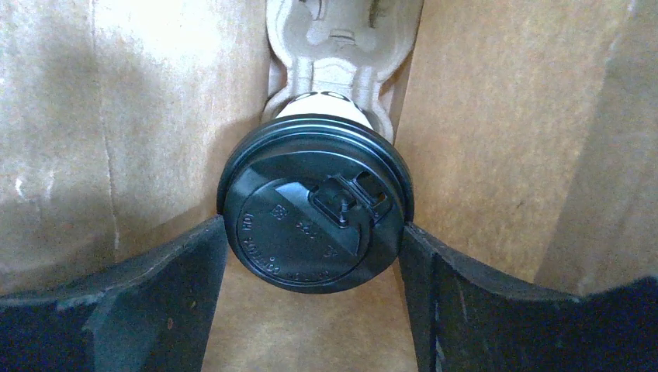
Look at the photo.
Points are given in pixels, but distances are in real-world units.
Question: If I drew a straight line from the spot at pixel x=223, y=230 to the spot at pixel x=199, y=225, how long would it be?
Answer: ~13 mm

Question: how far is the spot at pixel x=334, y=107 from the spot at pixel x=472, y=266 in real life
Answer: ~101 mm

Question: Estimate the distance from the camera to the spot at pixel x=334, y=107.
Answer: ~163 mm

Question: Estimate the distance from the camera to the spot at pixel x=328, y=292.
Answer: ~153 mm

